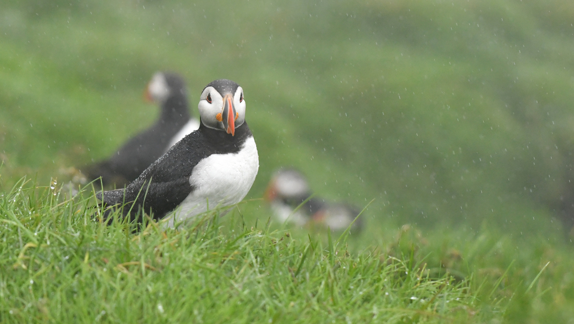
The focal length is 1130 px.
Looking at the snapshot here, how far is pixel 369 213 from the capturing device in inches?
803

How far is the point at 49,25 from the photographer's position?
2412cm

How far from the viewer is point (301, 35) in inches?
1185

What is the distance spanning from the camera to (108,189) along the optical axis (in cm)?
1212

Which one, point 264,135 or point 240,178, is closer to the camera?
point 240,178

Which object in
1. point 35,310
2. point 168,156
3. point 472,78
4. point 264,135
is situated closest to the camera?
point 35,310

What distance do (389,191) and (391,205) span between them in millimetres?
616

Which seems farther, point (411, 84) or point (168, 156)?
point (411, 84)

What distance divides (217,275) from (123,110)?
54.7ft

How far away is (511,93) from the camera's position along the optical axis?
1039 inches

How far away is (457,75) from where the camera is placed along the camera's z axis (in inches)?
1038

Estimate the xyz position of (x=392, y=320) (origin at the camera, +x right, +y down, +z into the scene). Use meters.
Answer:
(0.46, 0.69, 4.92)

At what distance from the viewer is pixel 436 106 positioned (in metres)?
24.0

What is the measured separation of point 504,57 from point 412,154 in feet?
22.2

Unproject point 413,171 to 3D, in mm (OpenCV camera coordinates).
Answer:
(2566, 192, 22844)

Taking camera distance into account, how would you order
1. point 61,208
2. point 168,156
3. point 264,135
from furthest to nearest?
point 264,135 → point 168,156 → point 61,208

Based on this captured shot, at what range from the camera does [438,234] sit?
12.1 metres

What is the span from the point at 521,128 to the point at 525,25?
7.65m

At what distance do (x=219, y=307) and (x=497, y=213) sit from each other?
704 inches

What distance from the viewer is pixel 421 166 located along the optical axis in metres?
22.9

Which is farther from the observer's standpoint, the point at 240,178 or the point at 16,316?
the point at 240,178

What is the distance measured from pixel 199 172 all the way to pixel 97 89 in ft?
52.1

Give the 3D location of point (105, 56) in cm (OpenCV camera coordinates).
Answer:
(-376, -217, 2327)
